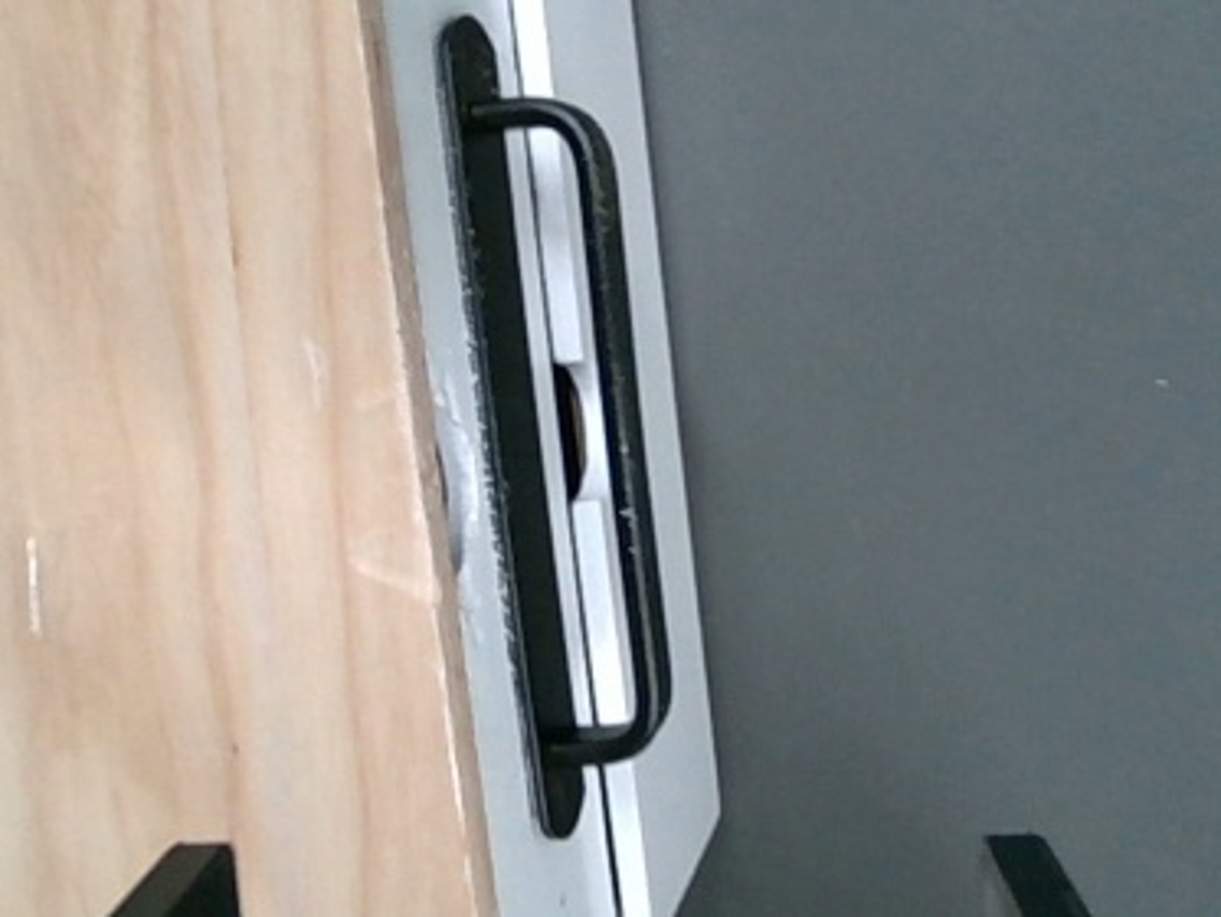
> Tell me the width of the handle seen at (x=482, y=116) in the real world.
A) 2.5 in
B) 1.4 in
B)
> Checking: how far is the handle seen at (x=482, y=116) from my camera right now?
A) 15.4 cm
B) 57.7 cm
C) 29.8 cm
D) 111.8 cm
C)
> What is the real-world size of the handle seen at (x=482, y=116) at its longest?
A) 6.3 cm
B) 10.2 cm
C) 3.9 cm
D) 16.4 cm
D)
